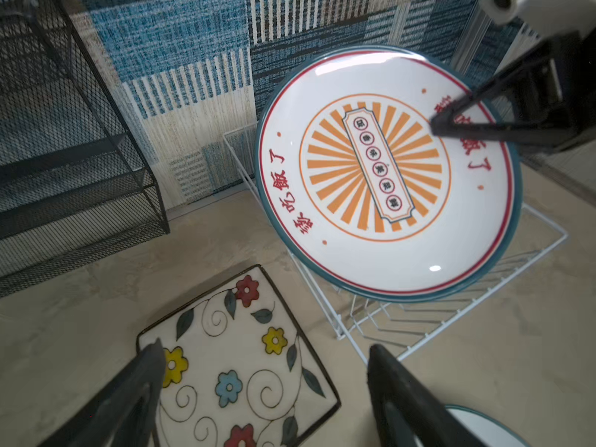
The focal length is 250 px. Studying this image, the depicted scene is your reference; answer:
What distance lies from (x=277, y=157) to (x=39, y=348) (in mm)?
498

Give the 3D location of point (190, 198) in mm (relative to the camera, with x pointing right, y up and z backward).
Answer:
(-250, 54, -552)

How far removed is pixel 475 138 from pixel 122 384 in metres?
0.262

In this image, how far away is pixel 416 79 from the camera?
0.224m

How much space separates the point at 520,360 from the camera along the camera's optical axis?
0.393 metres

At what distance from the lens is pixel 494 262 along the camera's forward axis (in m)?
0.187

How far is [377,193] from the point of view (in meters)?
0.202

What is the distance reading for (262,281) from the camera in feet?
1.305

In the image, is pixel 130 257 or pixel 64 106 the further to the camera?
pixel 130 257

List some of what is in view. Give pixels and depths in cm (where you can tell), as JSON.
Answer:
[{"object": "square flowered plate", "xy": [243, 348], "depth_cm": 34.7}, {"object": "black mesh shelf", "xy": [37, 135]}]

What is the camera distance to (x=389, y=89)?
222 millimetres

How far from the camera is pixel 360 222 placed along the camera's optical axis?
0.194 meters

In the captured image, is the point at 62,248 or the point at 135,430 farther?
the point at 62,248

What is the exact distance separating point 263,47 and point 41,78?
1.084 ft

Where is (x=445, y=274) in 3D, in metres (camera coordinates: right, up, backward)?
(0.099, -0.032, -0.185)

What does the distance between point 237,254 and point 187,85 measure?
0.954 feet

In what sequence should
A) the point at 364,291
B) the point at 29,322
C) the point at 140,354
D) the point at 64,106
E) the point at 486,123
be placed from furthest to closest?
the point at 29,322
the point at 64,106
the point at 486,123
the point at 364,291
the point at 140,354

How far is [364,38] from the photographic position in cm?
51.3
